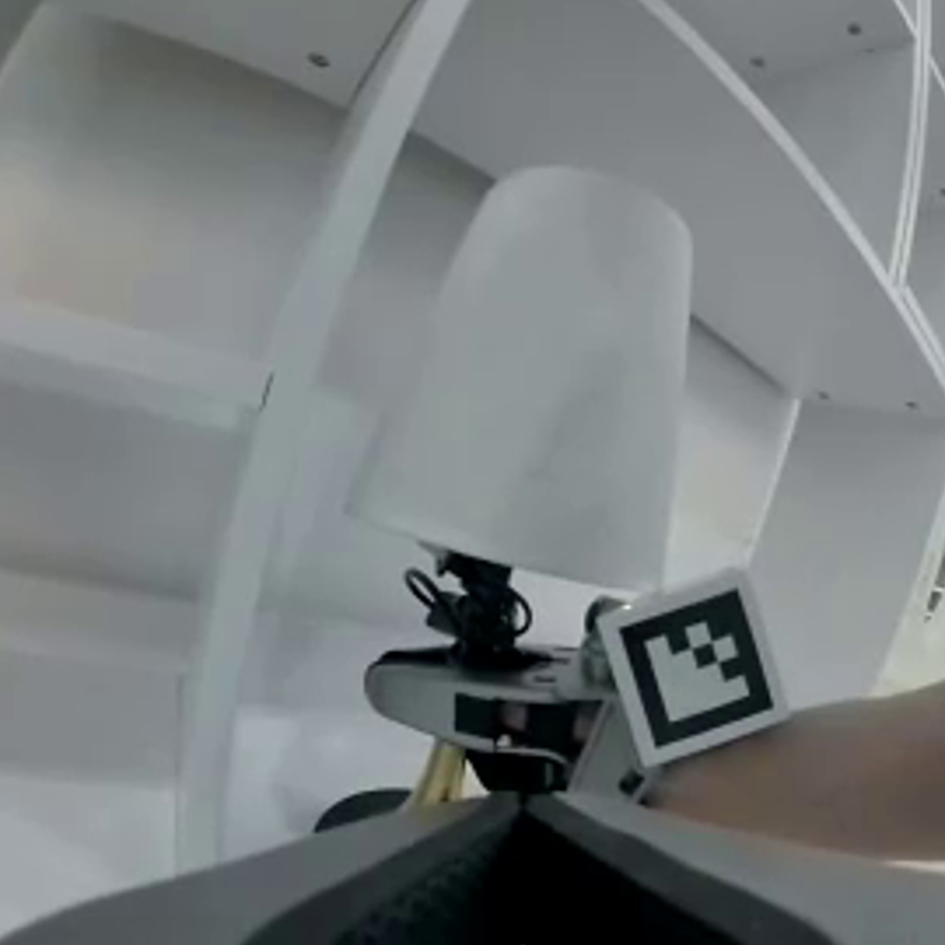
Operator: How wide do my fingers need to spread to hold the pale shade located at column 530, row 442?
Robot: Measured across, the pale shade located at column 530, row 442 comes to 108 millimetres.
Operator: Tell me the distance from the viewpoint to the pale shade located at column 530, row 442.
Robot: The pale shade located at column 530, row 442 lies at roughly 196 millimetres from the camera.
